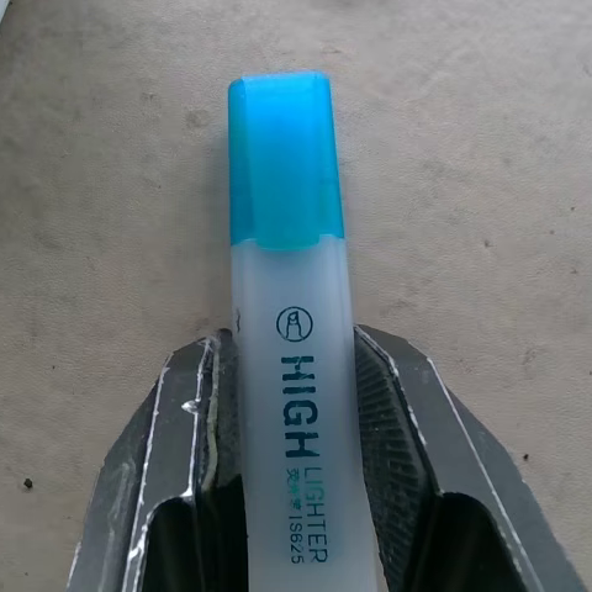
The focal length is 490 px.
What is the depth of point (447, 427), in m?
0.07
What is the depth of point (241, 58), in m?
0.12
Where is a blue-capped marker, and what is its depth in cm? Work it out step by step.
Location: (310, 529)
Edge pixels: (236, 338), (352, 331)
Size in the image = sqrt((352 - 236)^2 + (338 - 331)^2) = 116 px
Real size ≈ 2.2 cm
Distance = focal length * real size / size in the image = 490 * 2.2 / 116 = 9.3 cm
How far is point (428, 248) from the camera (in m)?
0.11
